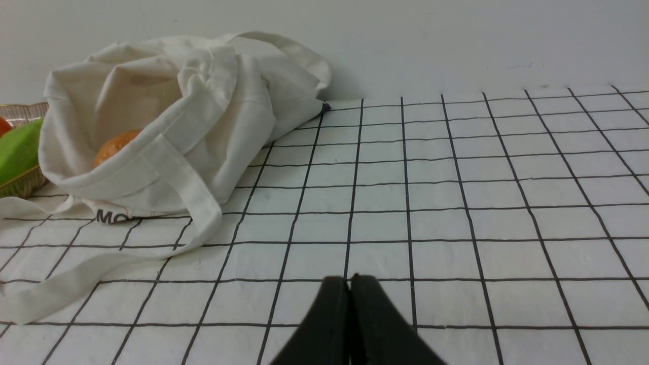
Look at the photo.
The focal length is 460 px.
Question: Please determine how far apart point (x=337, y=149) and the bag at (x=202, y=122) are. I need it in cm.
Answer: That's roughly 14.8 centimeters.

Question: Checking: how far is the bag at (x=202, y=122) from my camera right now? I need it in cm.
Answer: It's about 41.0 centimeters away.

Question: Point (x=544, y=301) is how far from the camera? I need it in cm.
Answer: Depth: 30.0 centimeters.

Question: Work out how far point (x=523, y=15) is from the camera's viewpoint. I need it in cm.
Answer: 50.8 centimeters, roughly.

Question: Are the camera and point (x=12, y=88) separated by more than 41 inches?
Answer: no

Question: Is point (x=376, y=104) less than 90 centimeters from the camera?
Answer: yes

